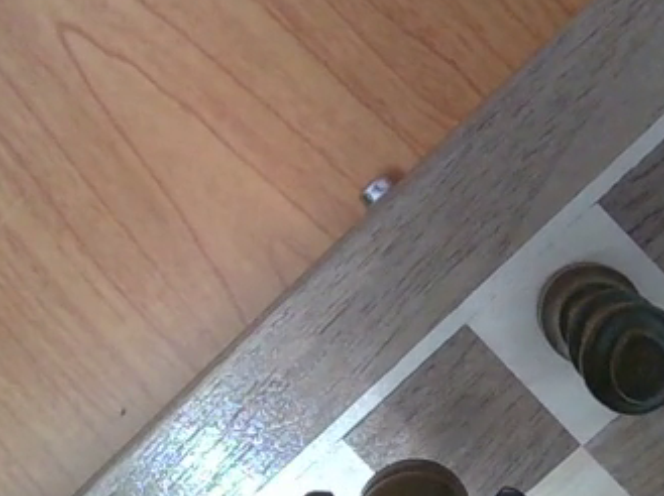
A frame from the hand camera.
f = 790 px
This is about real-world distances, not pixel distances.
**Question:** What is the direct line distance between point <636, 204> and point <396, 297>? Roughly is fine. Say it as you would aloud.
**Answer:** Forty-four millimetres

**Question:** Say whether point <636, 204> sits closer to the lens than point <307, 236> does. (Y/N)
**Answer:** Y

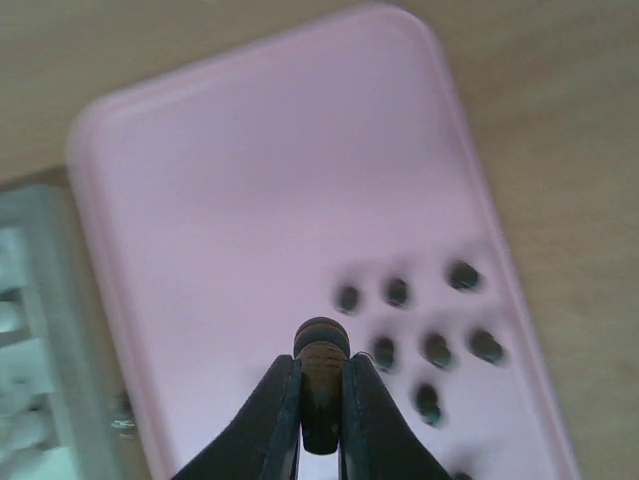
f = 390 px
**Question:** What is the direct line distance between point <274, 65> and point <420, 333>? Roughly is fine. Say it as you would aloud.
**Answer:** One hundred seventy-nine millimetres

